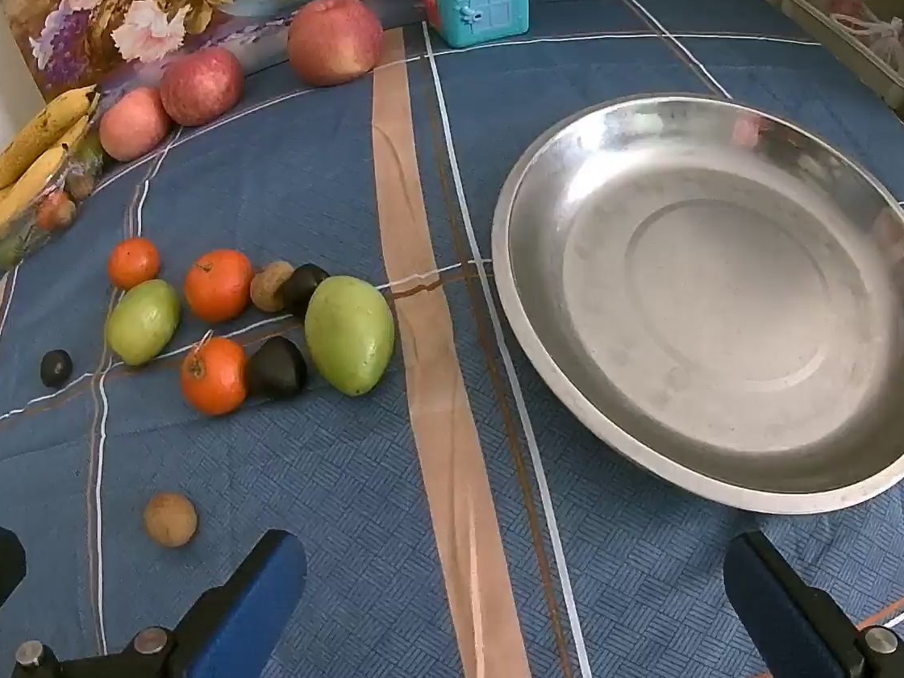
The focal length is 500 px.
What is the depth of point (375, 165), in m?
0.268
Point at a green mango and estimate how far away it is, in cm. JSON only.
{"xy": [350, 331], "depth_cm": 19.5}
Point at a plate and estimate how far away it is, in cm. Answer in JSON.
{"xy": [717, 288], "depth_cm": 22.7}
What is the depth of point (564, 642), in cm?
17.0
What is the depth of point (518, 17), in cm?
32.0
